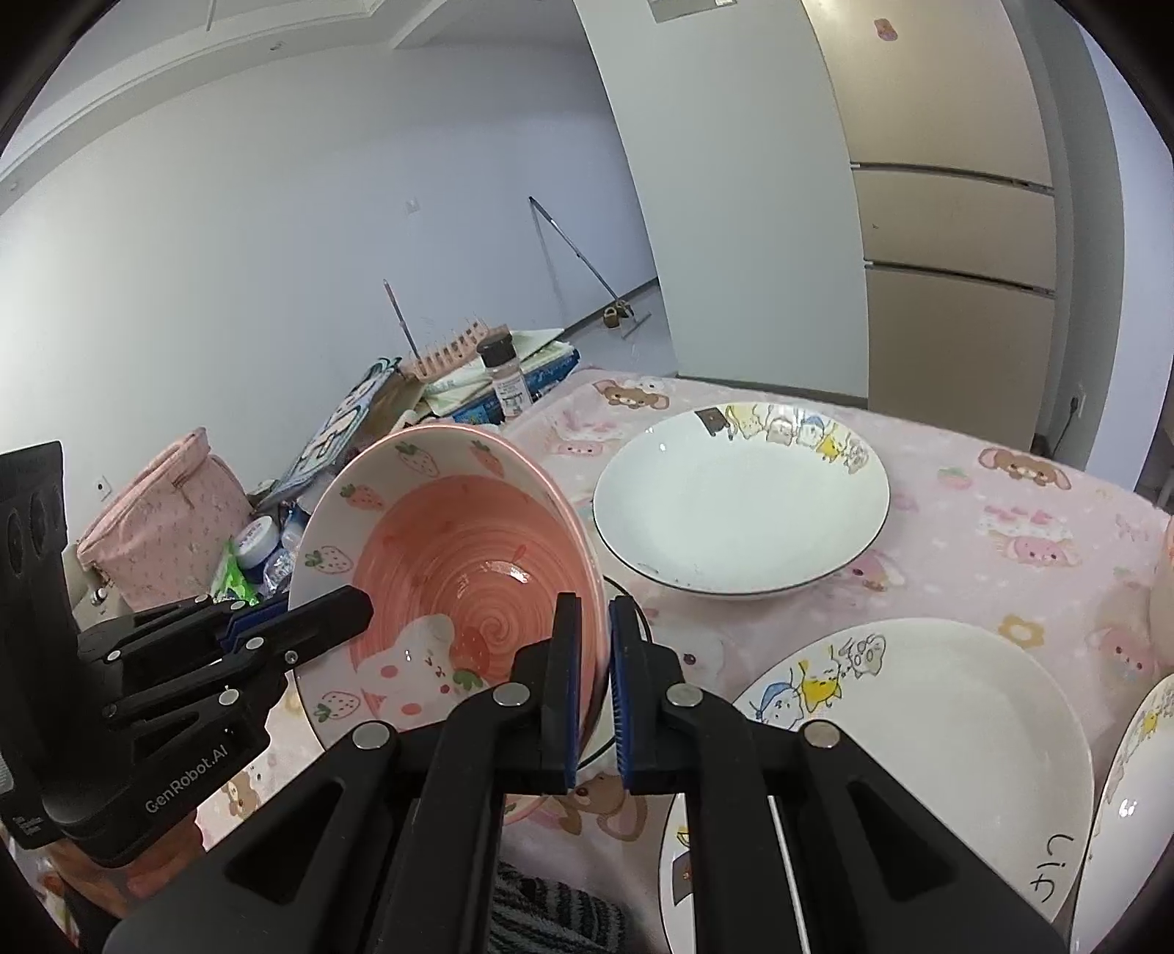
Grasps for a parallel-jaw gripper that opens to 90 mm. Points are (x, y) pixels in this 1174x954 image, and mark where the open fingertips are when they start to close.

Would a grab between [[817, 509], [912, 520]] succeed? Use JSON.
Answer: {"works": true}

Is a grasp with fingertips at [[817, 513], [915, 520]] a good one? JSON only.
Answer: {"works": true}

